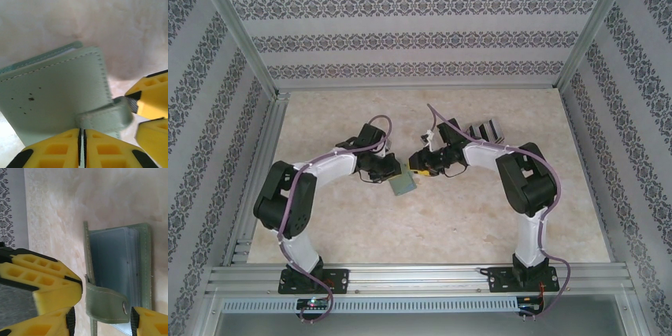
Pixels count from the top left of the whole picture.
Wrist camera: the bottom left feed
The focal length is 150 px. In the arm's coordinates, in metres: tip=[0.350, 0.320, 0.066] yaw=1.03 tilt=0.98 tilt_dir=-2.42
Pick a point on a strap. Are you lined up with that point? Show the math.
Strap: pixel (107, 303)
Going straight down, the gripper lands at: (149, 295)
Gap right in the image ~ -0.010 m
Gap up in the image ~ 0.000 m
Image right, in the arm's axes = (cos(yaw), sin(yaw)) = (cos(1.03), sin(1.03)) = (0.515, 0.857)
Image up, in the arm's axes = (-sin(yaw), cos(yaw)) = (-0.857, 0.515)
Move = gap right * image right + gap up * image up = -0.010 * (0.515, 0.857) + 0.000 * (-0.857, 0.515) = (-0.005, -0.009) m
New position = tip + move = (0.350, 0.320) + (-0.005, -0.009) = (0.345, 0.311) m
Length of the move = sqrt((-0.005)**2 + (-0.009)**2) = 0.010 m
Lined up (within 0.02 m)? 0.010 < 0.02, so yes
